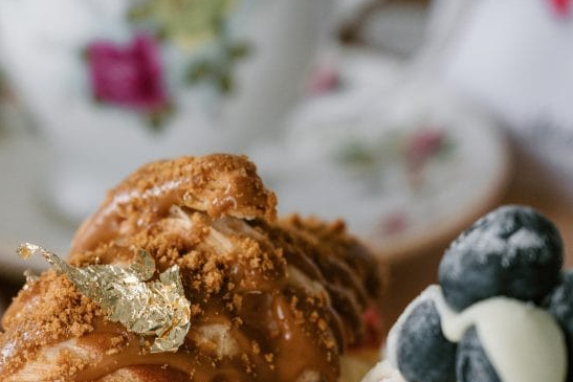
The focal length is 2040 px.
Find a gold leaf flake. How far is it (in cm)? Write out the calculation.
Position in the image: (131, 295)
Edge pixels: (24, 242), (189, 322)
Size in pixels = sqrt((189 - 24)^2 + (322 - 242)^2) = 183 px
Actual size: about 2.9 cm
Distance from the camera = focal length * actual size / size in pixels = 2040 * 2.9 / 183 = 32.3 cm
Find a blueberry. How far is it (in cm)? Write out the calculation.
Position in the image: (503, 259)
Edge pixels: (440, 283), (560, 236)
Size in pixels = sqrt((560 - 440)^2 + (283 - 236)^2) = 129 px
Actual size: about 1.8 cm
Distance from the camera = focal length * actual size / size in pixels = 2040 * 1.8 / 129 = 28.5 cm
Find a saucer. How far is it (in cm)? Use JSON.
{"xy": [314, 163], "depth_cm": 52.7}
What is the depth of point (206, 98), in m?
0.482
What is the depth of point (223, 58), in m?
0.476
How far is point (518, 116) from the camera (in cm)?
54.2
